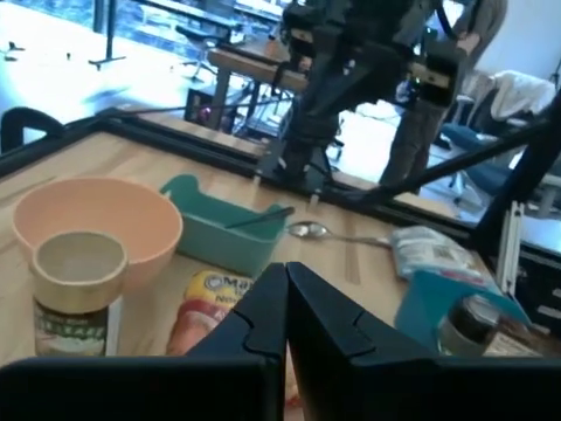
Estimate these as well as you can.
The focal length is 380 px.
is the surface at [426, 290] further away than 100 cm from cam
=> No.
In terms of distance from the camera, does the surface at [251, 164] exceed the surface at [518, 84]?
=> No.
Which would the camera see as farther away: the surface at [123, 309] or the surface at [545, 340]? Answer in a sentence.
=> It's the surface at [123, 309].
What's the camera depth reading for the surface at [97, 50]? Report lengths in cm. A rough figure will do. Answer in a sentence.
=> It's about 406 cm away.
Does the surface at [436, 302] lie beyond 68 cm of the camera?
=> No.
